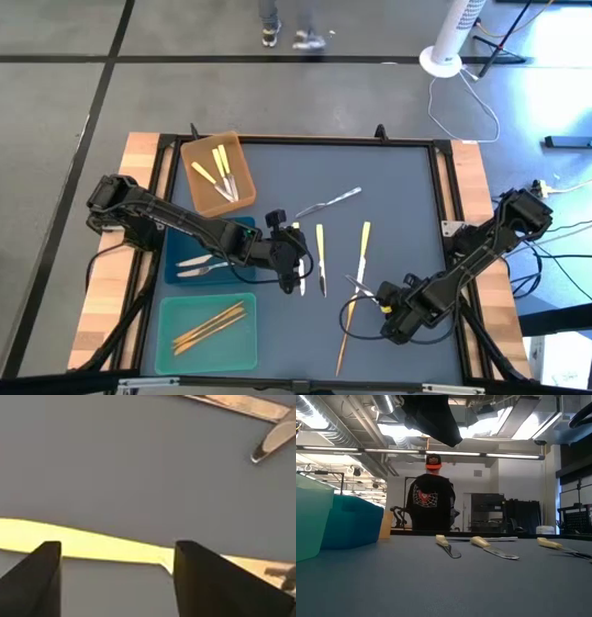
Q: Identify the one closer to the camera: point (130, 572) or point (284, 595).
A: Point (284, 595).
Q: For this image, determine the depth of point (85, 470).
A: 309 mm.
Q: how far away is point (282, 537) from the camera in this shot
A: 285 mm.
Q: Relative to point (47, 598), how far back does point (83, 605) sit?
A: 196 mm.
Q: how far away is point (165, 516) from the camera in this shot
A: 293 mm.
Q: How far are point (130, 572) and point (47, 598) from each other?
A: 204 mm.
